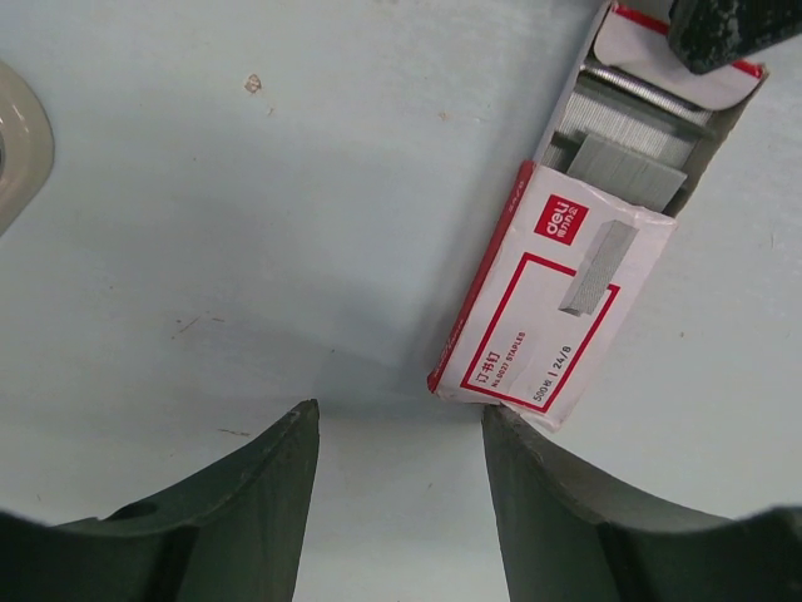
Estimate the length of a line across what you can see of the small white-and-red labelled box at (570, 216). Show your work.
Real size ≈ 3.9 cm
Opposite edges: (514, 188), (656, 260)
Size in the image = √((656 − 514)² + (260 − 188)²) = 159 px
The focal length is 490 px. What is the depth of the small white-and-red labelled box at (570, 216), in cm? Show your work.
Distance = focal length × real size / size in the image = 490 × 3.9 / 159 = 12.0 cm
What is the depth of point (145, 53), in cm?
11.1
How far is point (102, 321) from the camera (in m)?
0.140
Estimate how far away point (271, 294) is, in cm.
13.5
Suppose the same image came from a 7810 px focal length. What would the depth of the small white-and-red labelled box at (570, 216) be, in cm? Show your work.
Distance = focal length × real size / size in the image = 7810 × 3.9 / 159 = 191.6 cm
